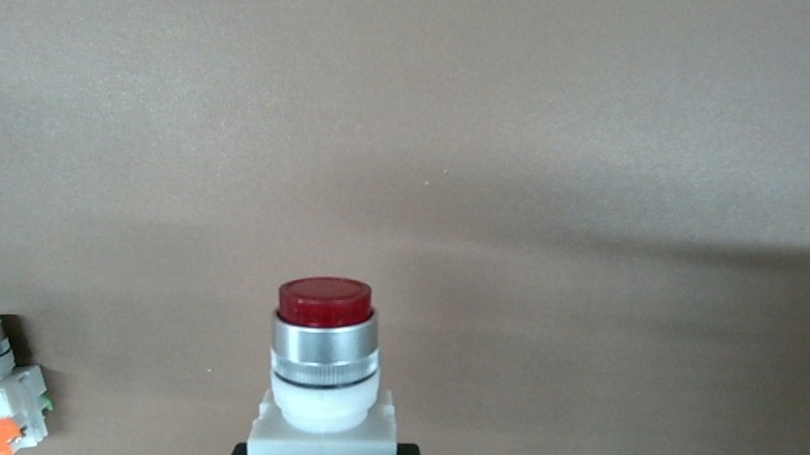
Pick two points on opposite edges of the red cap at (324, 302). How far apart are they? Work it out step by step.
Real size ≈ 2.2 cm
Endpoints: (280, 302), (370, 302)
Size in pixels = 370 - 280 = 90 px
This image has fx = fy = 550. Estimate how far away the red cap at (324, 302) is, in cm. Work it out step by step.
Distance from the camera = focal length · real size / size in pixels = 550 · 2.2 / 90 = 13.4 cm
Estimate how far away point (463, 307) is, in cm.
26.5
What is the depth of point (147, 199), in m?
0.25
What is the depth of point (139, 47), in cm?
23.4
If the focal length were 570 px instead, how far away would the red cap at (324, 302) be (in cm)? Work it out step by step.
Distance from the camera = focal length · real size / size in pixels = 570 · 2.2 / 90 = 13.9 cm
